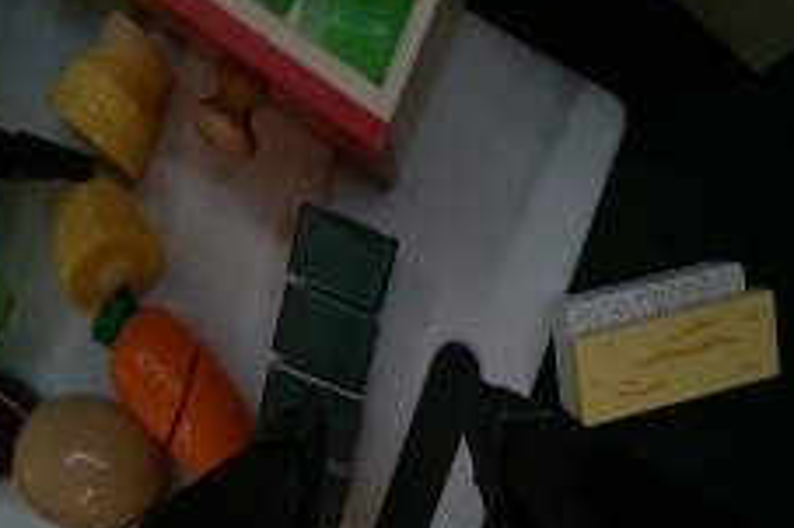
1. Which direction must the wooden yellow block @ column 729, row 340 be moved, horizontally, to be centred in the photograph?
Left.
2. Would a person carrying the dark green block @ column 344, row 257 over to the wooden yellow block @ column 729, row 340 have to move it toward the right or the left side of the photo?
Right.
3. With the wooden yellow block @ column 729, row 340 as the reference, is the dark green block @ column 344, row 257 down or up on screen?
Up.
